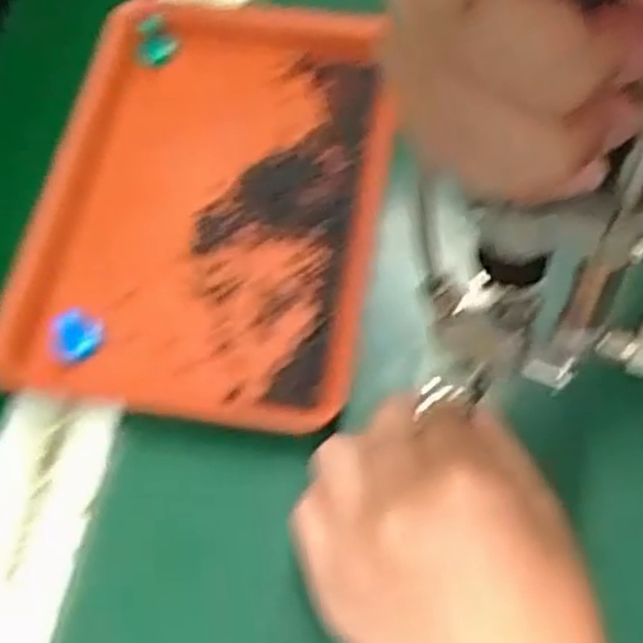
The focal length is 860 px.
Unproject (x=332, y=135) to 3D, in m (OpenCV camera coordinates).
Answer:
(0.005, -0.094, 0.448)

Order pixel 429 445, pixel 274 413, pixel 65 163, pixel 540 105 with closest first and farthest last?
1. pixel 540 105
2. pixel 429 445
3. pixel 274 413
4. pixel 65 163

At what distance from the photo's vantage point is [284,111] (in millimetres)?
464

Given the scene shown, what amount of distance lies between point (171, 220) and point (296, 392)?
0.12 metres

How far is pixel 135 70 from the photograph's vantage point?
476 millimetres

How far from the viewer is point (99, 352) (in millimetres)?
384

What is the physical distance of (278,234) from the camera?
42.0 centimetres

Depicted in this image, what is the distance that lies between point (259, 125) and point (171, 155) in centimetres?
4.9

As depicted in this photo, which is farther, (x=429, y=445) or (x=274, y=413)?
(x=274, y=413)

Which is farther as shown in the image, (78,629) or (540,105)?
(78,629)

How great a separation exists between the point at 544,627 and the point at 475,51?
174 mm

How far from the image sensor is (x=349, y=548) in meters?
0.29

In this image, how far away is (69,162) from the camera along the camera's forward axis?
446mm

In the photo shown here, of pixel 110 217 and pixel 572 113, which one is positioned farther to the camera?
pixel 110 217

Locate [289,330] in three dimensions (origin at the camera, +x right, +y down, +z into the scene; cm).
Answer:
(-1.5, 0.5, 39.4)

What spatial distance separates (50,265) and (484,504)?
239mm

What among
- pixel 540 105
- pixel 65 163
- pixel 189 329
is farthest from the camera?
pixel 65 163

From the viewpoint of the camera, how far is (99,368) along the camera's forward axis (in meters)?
0.38

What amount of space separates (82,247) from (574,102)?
287mm

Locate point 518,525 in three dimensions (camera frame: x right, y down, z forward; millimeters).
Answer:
(63, 66, 270)

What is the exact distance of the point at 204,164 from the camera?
45.1 centimetres

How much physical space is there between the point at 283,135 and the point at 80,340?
0.511 ft

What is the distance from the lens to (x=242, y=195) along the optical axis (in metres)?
0.43
